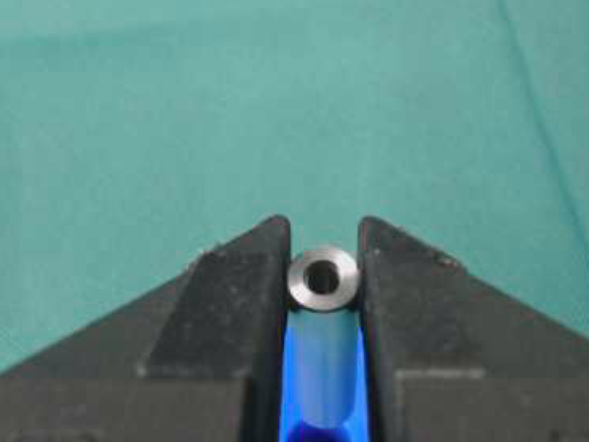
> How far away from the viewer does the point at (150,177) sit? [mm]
308 mm
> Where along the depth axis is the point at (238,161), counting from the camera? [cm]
31.0 cm
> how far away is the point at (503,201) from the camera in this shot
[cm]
29.7 cm
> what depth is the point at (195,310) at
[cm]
11.2 cm
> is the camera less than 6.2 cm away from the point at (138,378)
no
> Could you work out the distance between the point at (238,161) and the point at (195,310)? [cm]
20.0 cm
